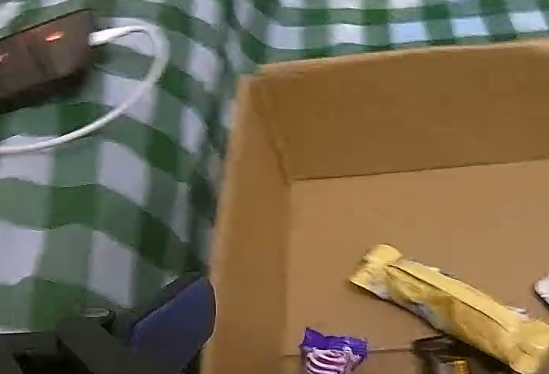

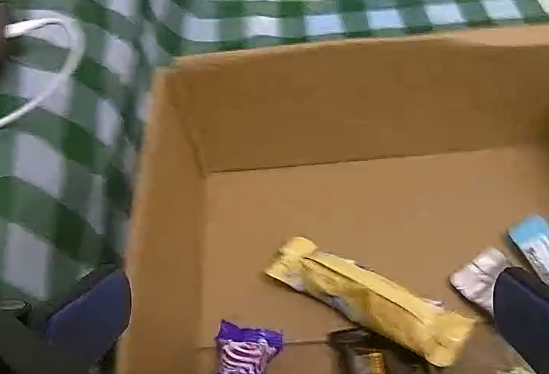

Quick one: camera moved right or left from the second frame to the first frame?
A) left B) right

A

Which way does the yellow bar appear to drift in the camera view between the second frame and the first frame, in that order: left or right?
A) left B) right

B

